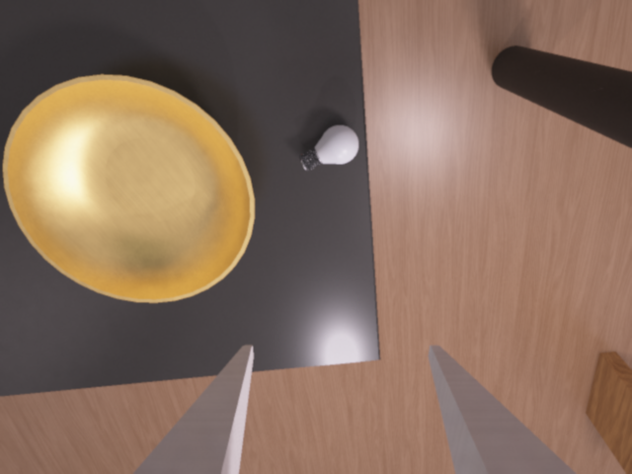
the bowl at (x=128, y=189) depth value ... 0.364 m.
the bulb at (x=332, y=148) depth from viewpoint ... 0.328 m.
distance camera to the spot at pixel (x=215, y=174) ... 0.355 m.
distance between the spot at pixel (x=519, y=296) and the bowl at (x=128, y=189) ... 1.185 m.
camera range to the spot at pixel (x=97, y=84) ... 0.296 m.
